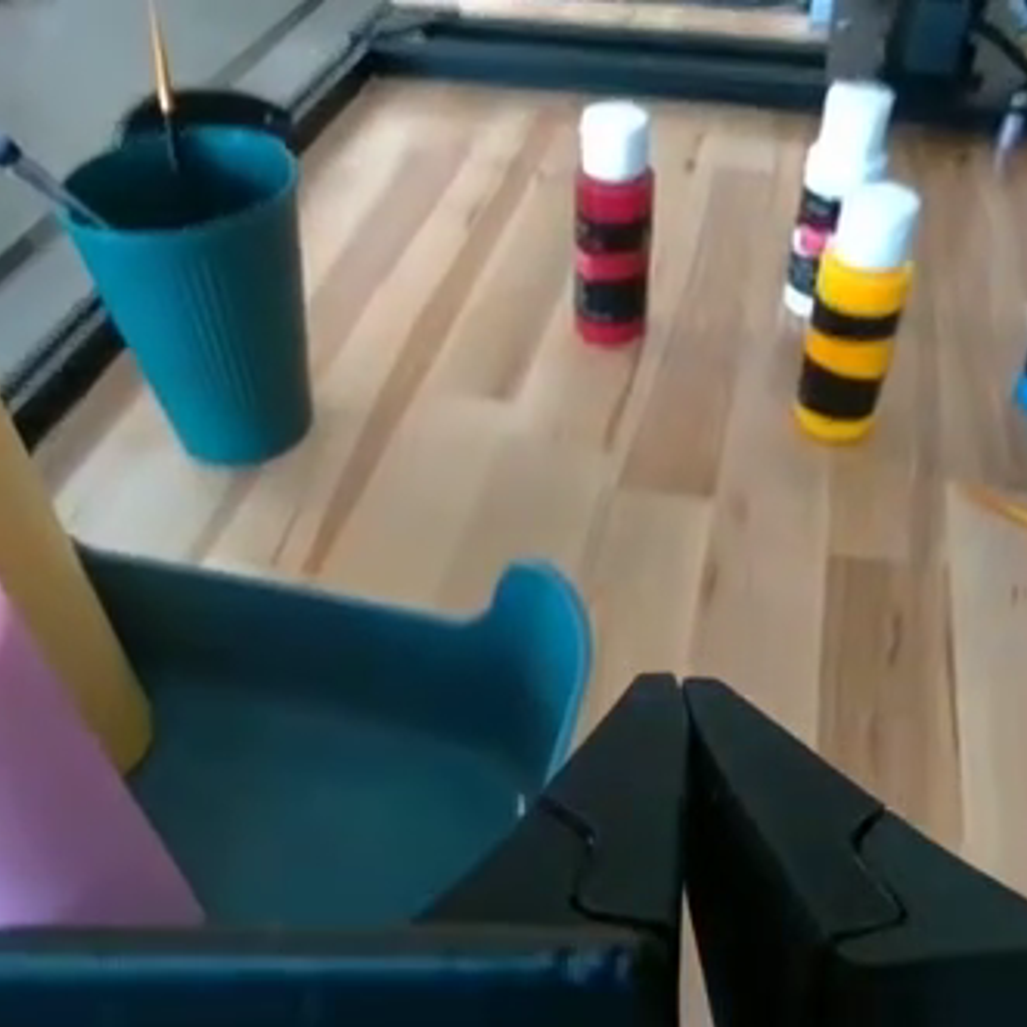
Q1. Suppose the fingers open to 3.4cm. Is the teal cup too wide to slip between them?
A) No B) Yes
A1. B

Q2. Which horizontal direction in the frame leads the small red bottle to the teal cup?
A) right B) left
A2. B

